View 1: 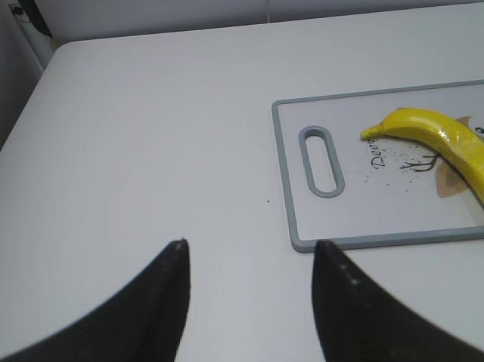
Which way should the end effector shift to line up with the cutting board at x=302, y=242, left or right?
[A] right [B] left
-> A
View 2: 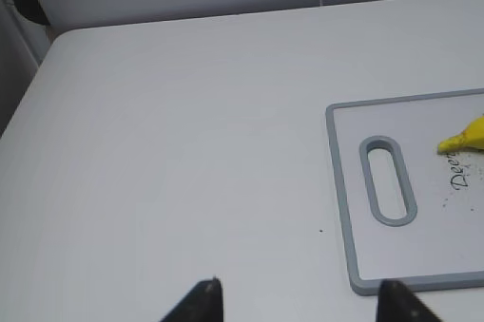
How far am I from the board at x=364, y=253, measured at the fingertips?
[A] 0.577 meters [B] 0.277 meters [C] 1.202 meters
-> B
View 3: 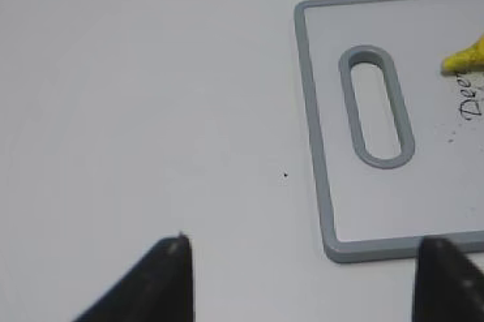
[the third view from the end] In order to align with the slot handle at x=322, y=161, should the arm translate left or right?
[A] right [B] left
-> A
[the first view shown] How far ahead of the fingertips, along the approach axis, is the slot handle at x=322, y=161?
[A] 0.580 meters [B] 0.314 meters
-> B
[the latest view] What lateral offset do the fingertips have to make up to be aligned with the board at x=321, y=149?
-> right: 0.016 meters
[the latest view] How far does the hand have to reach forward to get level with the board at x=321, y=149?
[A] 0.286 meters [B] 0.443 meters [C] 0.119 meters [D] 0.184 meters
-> A
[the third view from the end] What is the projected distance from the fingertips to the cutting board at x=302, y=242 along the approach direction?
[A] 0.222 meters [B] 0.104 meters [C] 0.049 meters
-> A
